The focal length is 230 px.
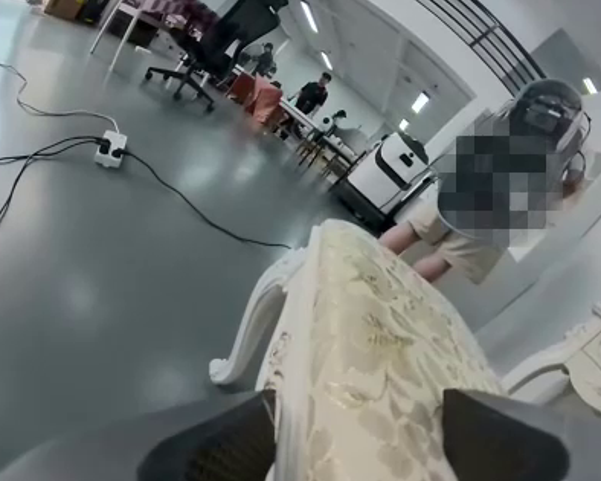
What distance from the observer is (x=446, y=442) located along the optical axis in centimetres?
5.8

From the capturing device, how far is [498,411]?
0.038 m

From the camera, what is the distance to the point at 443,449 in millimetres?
57

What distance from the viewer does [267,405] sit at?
7.3 cm

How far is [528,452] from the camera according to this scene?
2.2 centimetres

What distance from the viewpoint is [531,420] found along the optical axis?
1.07 inches

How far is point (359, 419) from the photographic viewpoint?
6.5cm

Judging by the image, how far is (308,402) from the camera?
72mm

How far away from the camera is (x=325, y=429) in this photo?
6.3cm
